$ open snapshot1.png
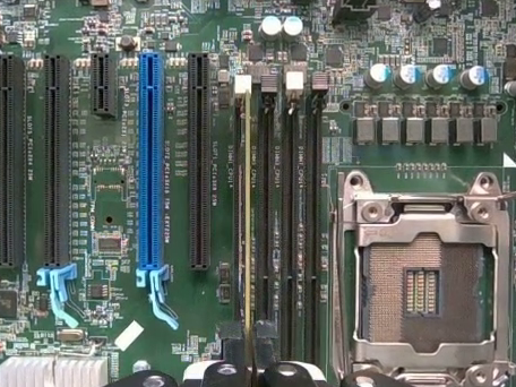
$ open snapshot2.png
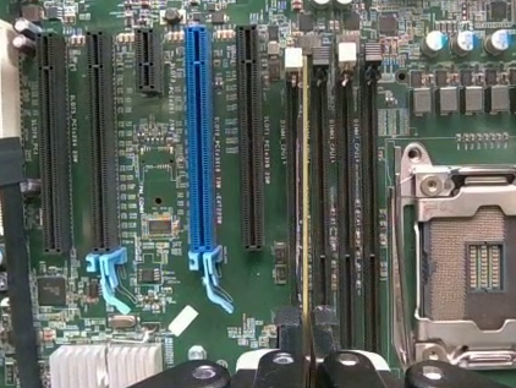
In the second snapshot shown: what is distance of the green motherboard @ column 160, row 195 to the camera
8.1in
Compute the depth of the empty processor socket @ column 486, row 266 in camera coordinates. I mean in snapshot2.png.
7.8in
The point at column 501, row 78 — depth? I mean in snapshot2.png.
7.5in
